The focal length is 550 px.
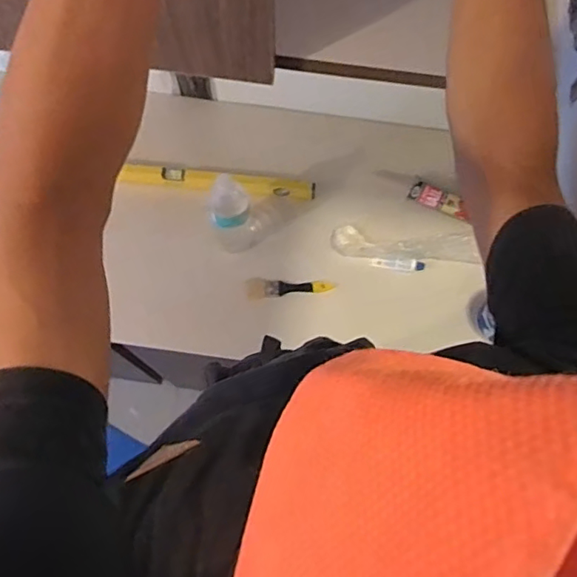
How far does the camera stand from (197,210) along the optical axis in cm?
111.7

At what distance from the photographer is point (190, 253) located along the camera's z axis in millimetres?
1100

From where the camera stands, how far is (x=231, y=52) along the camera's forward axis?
537 mm

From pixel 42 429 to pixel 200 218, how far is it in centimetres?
89.0

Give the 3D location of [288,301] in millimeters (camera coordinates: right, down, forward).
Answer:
(1, 27, 1160)

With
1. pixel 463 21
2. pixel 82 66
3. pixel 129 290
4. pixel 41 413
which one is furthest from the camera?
pixel 129 290

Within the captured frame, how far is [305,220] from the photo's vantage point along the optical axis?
3.858 feet

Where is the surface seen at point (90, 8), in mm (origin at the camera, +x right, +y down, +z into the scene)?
(-98, -139, 272)

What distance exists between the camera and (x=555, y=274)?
13.20 inches

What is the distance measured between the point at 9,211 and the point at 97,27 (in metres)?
0.104

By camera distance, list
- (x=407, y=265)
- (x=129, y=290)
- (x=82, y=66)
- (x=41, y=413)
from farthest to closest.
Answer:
(x=407, y=265) → (x=129, y=290) → (x=82, y=66) → (x=41, y=413)

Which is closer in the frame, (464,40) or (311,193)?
(464,40)

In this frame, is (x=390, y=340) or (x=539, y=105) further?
(x=390, y=340)

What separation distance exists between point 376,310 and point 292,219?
0.268 metres

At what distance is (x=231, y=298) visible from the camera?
3.705ft

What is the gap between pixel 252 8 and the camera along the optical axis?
1.600 feet

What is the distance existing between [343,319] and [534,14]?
85.9 cm

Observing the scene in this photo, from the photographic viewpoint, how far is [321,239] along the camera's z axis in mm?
1182

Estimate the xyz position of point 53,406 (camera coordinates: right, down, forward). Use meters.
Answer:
(-0.110, 0.055, 0.256)

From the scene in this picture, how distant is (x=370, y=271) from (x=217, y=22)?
0.754m

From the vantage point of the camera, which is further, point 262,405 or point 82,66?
point 262,405

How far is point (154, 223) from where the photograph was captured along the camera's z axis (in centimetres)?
108.0

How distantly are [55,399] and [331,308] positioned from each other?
93.3cm
